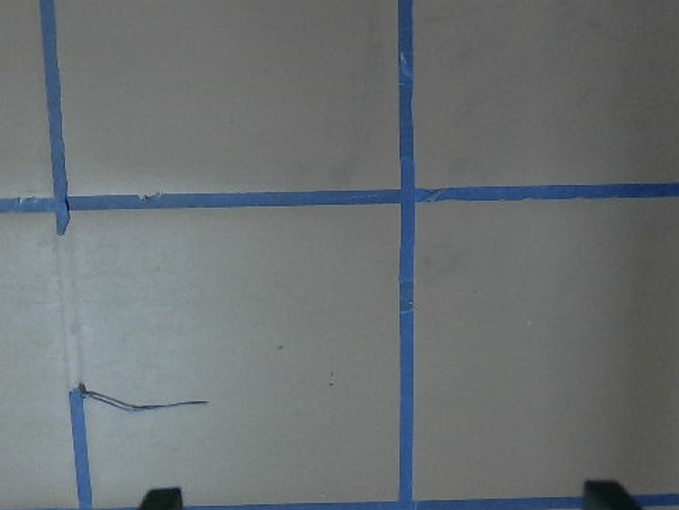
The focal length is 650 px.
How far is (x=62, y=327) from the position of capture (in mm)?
477

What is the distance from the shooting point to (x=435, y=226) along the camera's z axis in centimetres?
47.1

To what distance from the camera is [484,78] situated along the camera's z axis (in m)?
0.455

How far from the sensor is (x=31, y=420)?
488mm

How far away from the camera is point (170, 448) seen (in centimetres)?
49.4

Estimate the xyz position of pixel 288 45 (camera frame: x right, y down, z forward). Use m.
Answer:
(-0.035, -0.144, 0.449)

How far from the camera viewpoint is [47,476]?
0.496 m

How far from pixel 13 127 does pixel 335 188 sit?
0.228 meters

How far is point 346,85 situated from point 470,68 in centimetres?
8.7

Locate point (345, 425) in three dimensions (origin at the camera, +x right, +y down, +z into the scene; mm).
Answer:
(4, 130, 495)

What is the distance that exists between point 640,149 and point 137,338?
0.388 metres

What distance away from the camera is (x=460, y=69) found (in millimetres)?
454

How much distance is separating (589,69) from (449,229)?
14.6cm

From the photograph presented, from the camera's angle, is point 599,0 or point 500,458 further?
point 500,458

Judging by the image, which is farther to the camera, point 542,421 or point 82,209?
point 542,421

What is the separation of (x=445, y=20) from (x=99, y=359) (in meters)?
0.347

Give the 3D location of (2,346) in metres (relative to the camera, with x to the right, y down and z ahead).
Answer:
(-0.249, 0.068, 0.479)

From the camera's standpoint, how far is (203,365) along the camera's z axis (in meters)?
0.484

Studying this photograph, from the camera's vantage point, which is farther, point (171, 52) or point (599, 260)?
point (599, 260)

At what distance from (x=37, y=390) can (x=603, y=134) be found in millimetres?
453

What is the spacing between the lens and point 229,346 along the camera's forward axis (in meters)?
0.483
